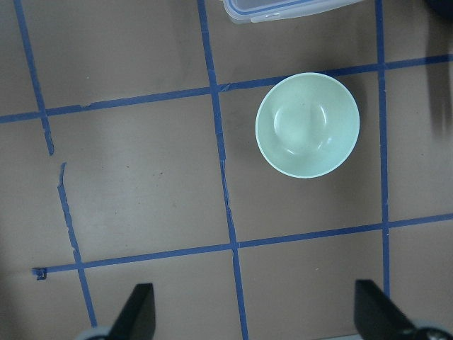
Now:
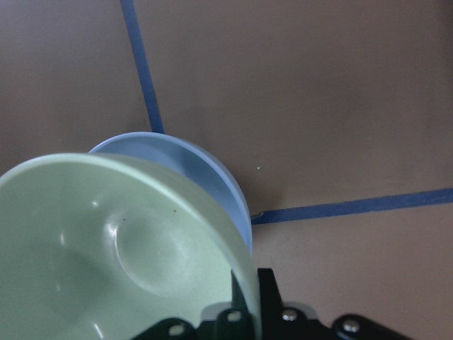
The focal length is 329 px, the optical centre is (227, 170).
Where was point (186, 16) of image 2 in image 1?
out of view
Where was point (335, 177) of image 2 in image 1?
[128, 84]
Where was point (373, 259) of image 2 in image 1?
[148, 128]
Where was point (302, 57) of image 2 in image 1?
[109, 19]
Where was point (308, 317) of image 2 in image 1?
on the gripper
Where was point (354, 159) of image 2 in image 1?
[136, 74]
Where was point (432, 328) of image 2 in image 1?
[177, 164]
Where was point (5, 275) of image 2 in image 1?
out of view
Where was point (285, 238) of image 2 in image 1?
[103, 118]
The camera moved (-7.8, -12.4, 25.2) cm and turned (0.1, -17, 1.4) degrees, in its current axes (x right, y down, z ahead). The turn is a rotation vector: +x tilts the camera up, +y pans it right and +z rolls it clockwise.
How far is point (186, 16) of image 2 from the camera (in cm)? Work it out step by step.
Match in image 1: out of view, so can't triangulate
Estimated depth ≈ 24.0 cm
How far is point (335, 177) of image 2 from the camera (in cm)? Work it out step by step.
Match in image 1: (128, 84)
Lens distortion: small
With the camera's turn undone = (128, 84) rotated by (-0.1, 17, -1.4) degrees = (227, 89)
Disparity in x = 227 − 335 = -108 px
Pixels from centre = 227 − 227 = 0 px
Depth = (focal length × move right − pixels from centre × move ahead) ÷ disparity = (329 × (-7.8) − 0 × 25.2) ÷ (-108) = (-2566.2 − 0) ÷ (-108) = -2566.2 ÷ (-108) = 23.8 cm
